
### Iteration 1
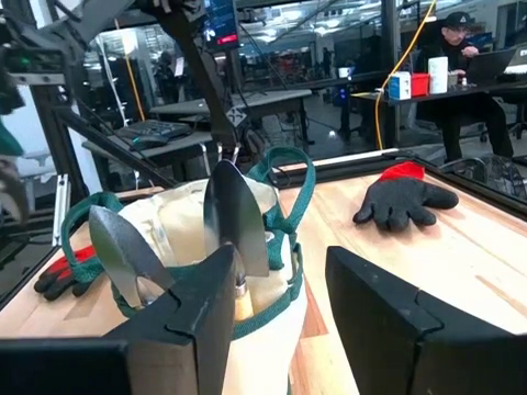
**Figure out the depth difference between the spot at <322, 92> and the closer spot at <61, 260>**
316 centimeters


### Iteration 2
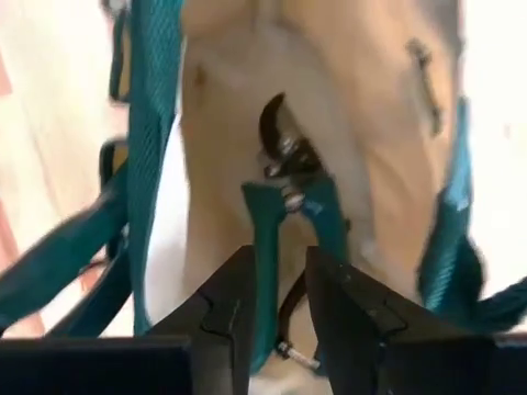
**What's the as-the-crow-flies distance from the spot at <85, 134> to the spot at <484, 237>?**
28 centimeters

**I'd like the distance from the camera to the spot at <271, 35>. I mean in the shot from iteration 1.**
377 centimeters

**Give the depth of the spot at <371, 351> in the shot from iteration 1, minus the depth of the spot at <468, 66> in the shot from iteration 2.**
-15 centimeters

